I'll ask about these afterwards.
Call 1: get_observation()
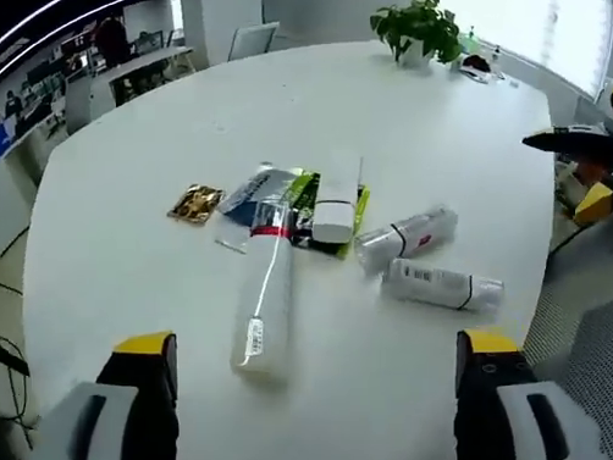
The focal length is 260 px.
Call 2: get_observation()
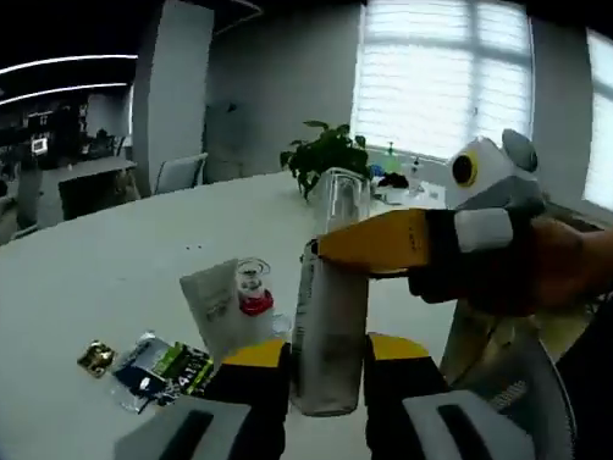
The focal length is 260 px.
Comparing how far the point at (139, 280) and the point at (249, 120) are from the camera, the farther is the point at (249, 120).
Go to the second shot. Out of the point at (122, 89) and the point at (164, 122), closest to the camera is the point at (164, 122).
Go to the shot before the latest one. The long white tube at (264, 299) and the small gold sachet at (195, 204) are 7.5 in apart.
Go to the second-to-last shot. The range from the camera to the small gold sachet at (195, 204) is 12.5 in.
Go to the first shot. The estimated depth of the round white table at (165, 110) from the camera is 22.6 in.
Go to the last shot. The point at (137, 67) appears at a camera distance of 86.0 in.
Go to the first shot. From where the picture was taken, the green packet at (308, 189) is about 12.7 in away.
